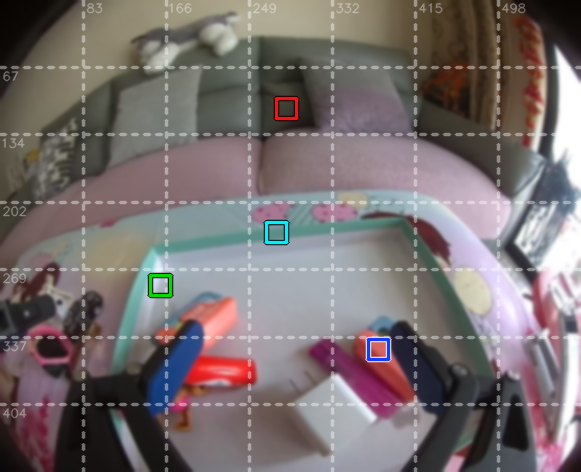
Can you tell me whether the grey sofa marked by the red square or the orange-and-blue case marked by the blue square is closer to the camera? orange-and-blue case
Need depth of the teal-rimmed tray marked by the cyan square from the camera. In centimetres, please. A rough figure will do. 23
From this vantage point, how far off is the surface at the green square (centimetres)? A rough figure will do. 21
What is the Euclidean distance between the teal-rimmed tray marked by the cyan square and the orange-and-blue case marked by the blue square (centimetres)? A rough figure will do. 15
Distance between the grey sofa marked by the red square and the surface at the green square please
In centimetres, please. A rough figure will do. 81
